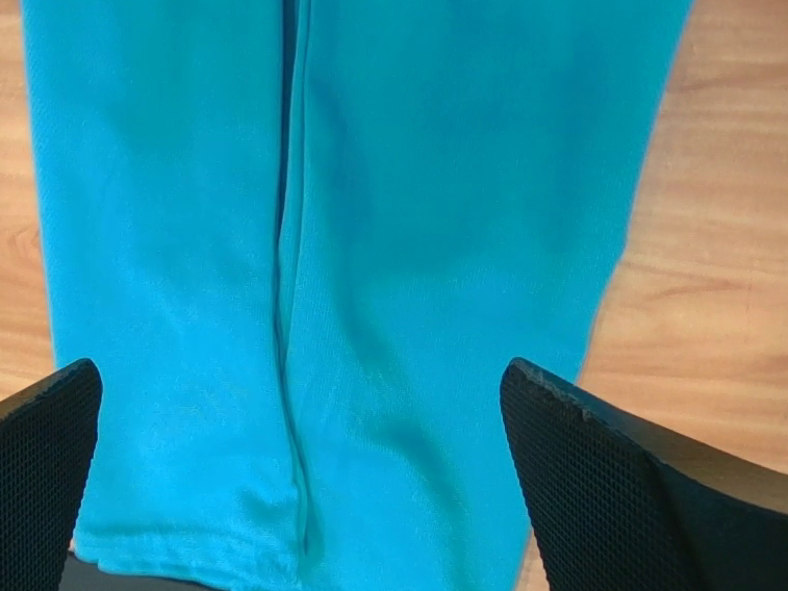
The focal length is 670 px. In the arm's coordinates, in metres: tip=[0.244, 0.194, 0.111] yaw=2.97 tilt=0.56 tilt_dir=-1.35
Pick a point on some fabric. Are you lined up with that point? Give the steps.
Fabric: at (345, 93)
Going straight down, the gripper lands at: (373, 238)
Error right in the picture ≈ -0.011 m
Error up in the picture ≈ 0.050 m
Picture right, in the arm's axes = (cos(yaw), sin(yaw)) = (cos(2.97), sin(2.97)) = (-0.985, 0.171)
Picture up, in the arm's axes = (-sin(yaw), cos(yaw)) = (-0.171, -0.985)
Move = error right × picture right + error up × picture up = -0.011 × (-0.985, 0.171) + 0.050 × (-0.171, -0.985) = (0.002, -0.051) m
New position = tip + move = (0.244, 0.194) + (0.002, -0.051) = (0.246, 0.143) m
Length of the move = √(0.002² + (-0.051)²) = 0.051 m
Lined up (within 0.02 m)? 0.051 ≥ 0.02, so no
